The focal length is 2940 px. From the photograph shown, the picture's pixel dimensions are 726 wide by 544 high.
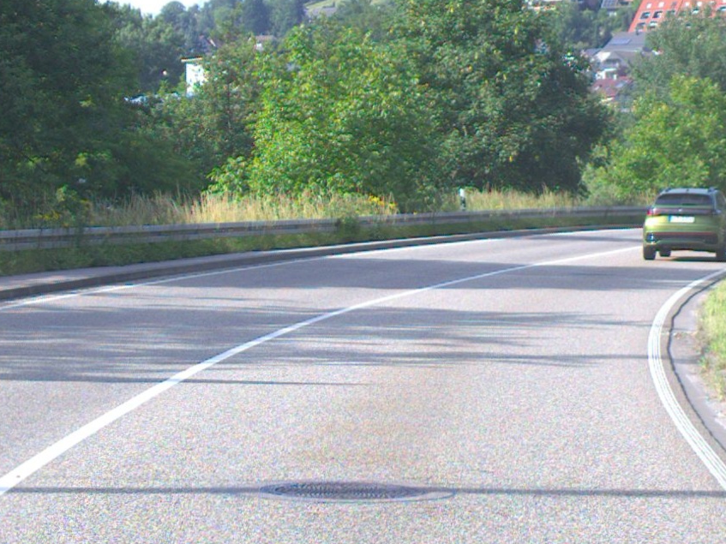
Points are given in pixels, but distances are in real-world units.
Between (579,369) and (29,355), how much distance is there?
475 cm

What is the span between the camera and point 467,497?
48.6 feet

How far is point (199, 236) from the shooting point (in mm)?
53029

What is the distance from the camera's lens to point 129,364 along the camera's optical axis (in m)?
24.7

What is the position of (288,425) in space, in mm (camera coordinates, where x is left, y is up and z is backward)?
(484, -986, -19034)

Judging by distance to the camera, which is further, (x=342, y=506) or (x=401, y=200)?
(x=401, y=200)

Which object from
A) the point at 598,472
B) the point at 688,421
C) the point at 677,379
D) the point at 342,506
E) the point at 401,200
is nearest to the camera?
the point at 342,506

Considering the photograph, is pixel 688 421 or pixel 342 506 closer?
pixel 342 506

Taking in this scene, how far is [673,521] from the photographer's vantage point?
14.0m

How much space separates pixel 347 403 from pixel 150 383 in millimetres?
2105

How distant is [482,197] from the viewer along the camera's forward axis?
78776mm

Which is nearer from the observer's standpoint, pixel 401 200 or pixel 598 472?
pixel 598 472

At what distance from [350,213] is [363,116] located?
7.26 m

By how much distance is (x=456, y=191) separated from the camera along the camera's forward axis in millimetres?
75432

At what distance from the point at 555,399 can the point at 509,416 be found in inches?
77.1

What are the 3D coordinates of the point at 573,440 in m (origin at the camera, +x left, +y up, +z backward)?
(-1.31, -1.05, -18.38)

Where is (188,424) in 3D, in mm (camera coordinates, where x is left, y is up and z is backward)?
(1126, -976, -18913)

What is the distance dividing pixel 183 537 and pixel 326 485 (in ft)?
7.70

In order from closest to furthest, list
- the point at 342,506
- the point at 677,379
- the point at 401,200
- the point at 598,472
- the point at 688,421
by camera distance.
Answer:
the point at 342,506
the point at 598,472
the point at 688,421
the point at 677,379
the point at 401,200

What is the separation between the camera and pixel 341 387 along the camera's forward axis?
2265 centimetres

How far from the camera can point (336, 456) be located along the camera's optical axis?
55.7ft

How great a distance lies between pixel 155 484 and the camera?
15.3 metres

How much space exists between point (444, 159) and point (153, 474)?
60.1m
